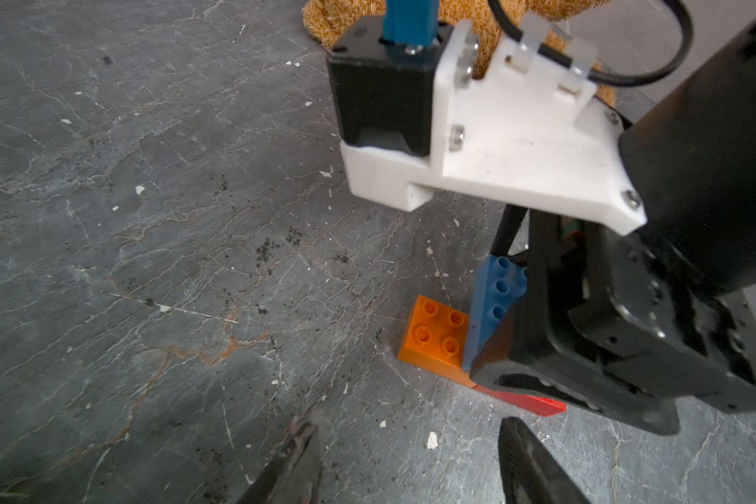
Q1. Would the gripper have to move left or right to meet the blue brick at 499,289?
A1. Right

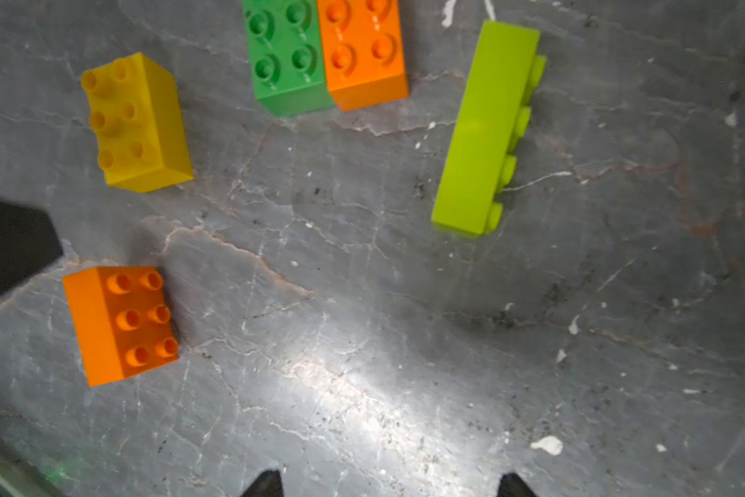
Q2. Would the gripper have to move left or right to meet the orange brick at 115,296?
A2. Left

